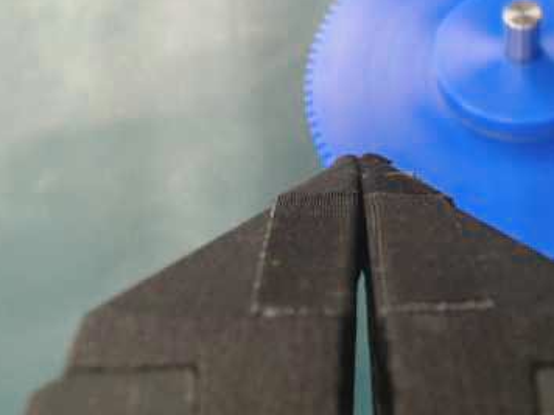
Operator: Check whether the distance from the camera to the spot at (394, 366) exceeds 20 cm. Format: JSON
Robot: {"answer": false}
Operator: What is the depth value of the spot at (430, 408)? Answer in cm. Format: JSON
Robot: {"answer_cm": 8.5}
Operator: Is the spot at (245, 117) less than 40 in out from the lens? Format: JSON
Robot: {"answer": true}
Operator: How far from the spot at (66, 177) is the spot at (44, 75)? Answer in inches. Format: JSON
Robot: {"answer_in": 2.3}
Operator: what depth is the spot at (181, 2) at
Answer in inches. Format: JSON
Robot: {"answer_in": 18.1}
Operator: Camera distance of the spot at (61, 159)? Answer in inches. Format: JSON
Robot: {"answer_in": 16.9}
